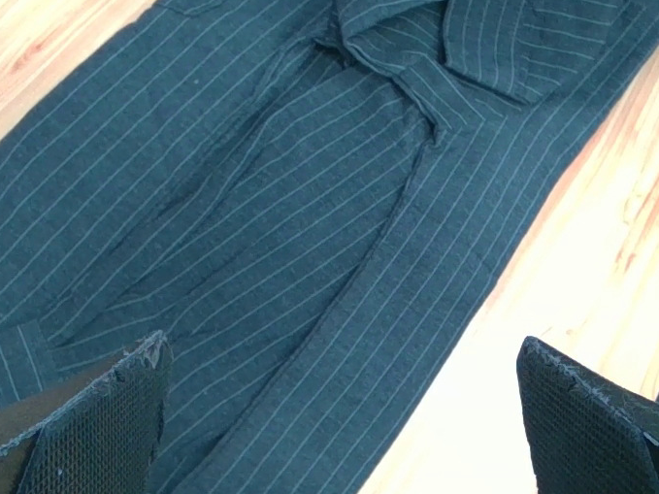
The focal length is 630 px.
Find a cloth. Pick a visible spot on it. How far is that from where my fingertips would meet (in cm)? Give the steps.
Where the fingertips would meet: pixel (342, 355), depth ≈ 14.9 cm
Cloth: pixel (299, 181), depth ≈ 37.6 cm
Ahead = object depth - fingertip depth = 37.6 - 14.9 = 22.7 cm
Right of the fingertips ≈ -2.7 cm
Down from the fingertips ≈ -7.4 cm
Total distance = sqrt(ahead^2 + right^2 + down^2) = sqrt(22.7^2 + (-2.7)^2 + (-7.4)^2) = 24.0 cm
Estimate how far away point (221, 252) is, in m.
0.360
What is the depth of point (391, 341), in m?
0.369
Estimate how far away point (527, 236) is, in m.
0.417
